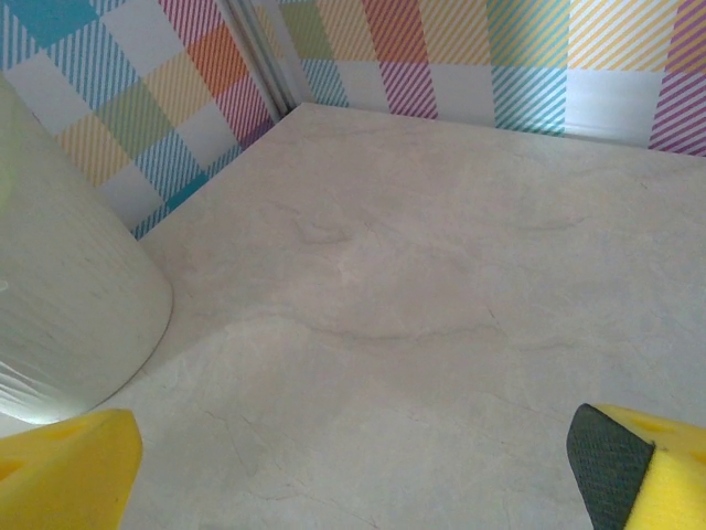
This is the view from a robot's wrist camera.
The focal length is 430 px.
What's the range from the camera to point 450,76? Tell me briefly. -> Approximately 0.555 metres.
Seen from the camera, which is farther off, point 341,332 or point 366,101? Answer in a sentence. -> Point 366,101, it's more distant.
What distance separates point 467,340 from the camera? Answer in a sentence. -> Point 467,340 sits about 0.370 metres away.
